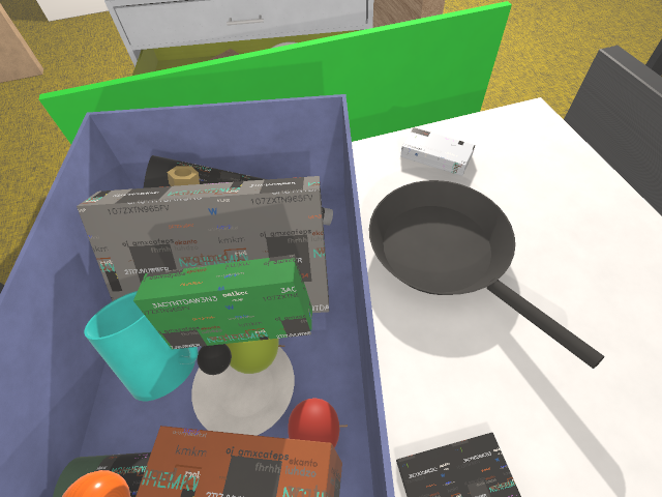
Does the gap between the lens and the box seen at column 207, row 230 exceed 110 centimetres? no
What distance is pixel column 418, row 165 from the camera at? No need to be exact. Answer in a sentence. The z-distance from the camera to pixel column 418, row 165 is 84 centimetres.
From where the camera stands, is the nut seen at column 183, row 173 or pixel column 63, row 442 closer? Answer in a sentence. Of the nut seen at column 183, row 173 and pixel column 63, row 442, nearest the camera position is pixel column 63, row 442.
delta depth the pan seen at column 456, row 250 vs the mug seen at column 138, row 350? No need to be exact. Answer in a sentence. The extra depth of the pan seen at column 456, row 250 over the mug seen at column 138, row 350 is 23 centimetres.
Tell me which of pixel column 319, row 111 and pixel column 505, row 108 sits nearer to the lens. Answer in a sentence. Comparing how far pixel column 319, row 111 and pixel column 505, row 108 are from the camera, the nearer is pixel column 319, row 111.
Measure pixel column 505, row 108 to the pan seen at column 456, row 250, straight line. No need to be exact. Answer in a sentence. From pixel column 505, row 108 to the pan seen at column 456, row 250 it is 43 centimetres.
